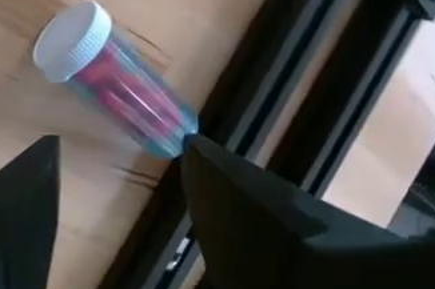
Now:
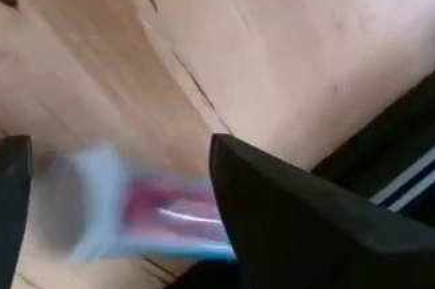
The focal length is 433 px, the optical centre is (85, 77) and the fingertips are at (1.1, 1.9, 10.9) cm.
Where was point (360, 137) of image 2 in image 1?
[264, 8]
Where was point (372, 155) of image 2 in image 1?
[276, 17]
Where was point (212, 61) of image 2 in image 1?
out of view
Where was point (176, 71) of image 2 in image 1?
out of view
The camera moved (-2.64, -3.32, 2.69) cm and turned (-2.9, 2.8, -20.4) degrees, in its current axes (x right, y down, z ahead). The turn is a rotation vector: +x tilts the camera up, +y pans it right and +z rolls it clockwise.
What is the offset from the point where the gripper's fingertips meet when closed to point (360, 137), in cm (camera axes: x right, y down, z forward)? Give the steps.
In image 1: (264, 8)
Lens distortion: small
Corrected for the turn = (264, 8) rotated by (2.9, -2.8, 20.4) degrees = (257, 50)
Shift in x = 257 − 360 = -103 px
Pixels from centre = 257 − 85 = 172 px
Depth = (focal length × move right − pixels from centre × move ahead) ÷ shift = (433 × (-2.64) − 172 × 2.69) ÷ (-103) = (-1143.12 − 462.68) ÷ (-103) = -1605.8 ÷ (-103) = 15.6 cm
Right of the camera ≈ 10.1 cm
Down from the camera ≈ 2.2 cm
Offset = (right, down, depth) − fingertips = (10.1, 2.2, 15.6) − (1.1, 1.9, 10.9) = (9.0, 0.3, 4.7) cm
If I closed now, would that point be between the fingertips? no
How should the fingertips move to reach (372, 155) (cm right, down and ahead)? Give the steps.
In image 1: (276, 17)
Lens distortion: small
Corrected for the turn = (276, 17) rotated by (2.9, -2.8, 20.4) degrees = (265, 62)
Shift in x = 265 − 372 = -107 px
Pixels from centre = 265 − 85 = 180 px
Depth = (focal length × move right − pixels from centre × move ahead) ÷ shift = (433 × (-2.64) − 180 × 2.69) ÷ (-107) = (-1143.12 − 484.2) ÷ (-107) = -1627.32 ÷ (-107) = 15.2 cm
Right of the camera = (x − centre x) × depth ÷ focal length = (372 − 85) × 15.2 ÷ 433 = 10.1 cm
Down from the camera = (y − centre y) × depth ÷ focal length = (155 − 77) × 15.2 ÷ 433 = 2.7 cm
Offset = (right, down, depth) − fingertips = (10.1, 2.7, 15.2) − (1.1, 1.9, 10.9) = (9.0, 0.8, 4.3) cm
If I closed now, would that point be between the fingertips? no
